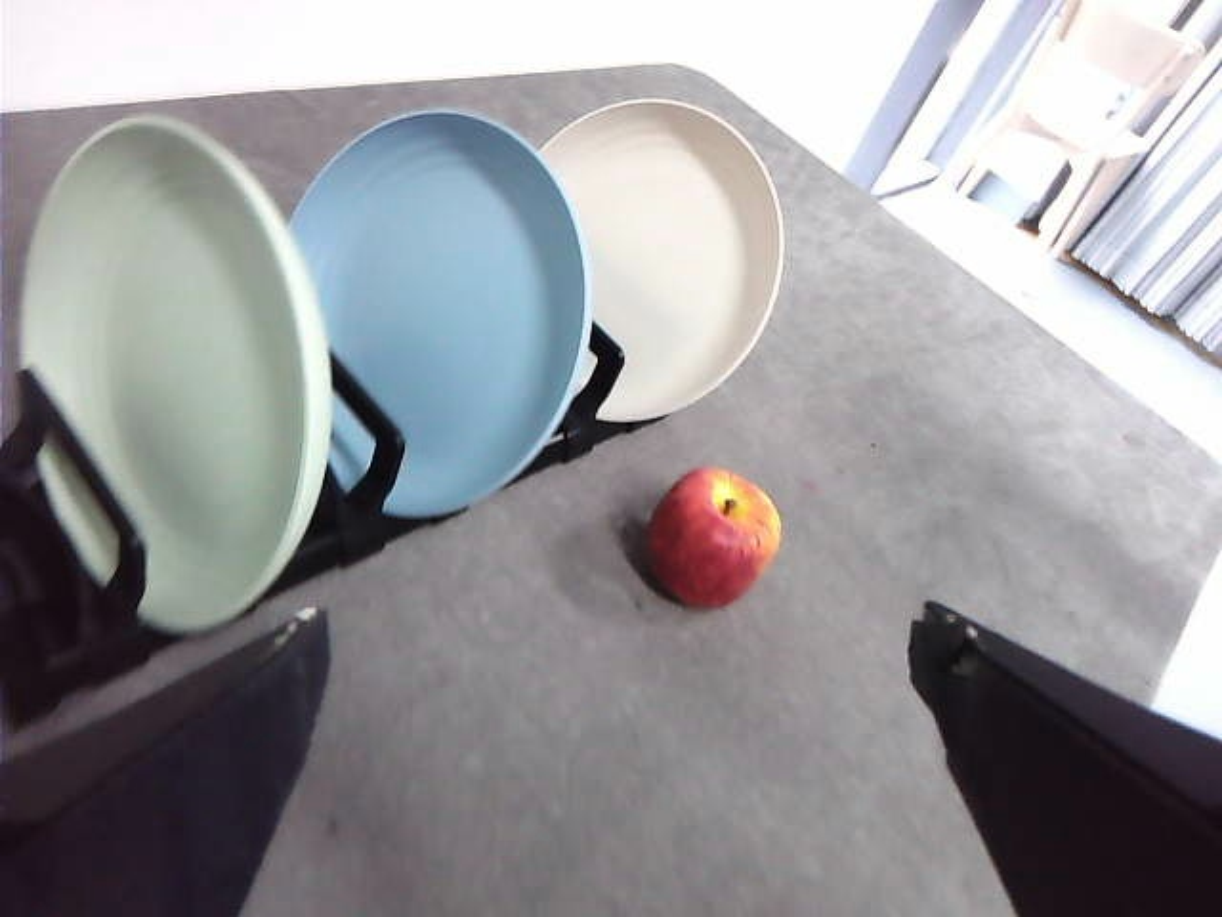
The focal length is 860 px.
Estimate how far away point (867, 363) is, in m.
0.744
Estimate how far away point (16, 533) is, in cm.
38.8
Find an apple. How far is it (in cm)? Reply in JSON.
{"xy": [715, 526], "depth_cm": 46.1}
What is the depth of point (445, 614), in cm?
44.8
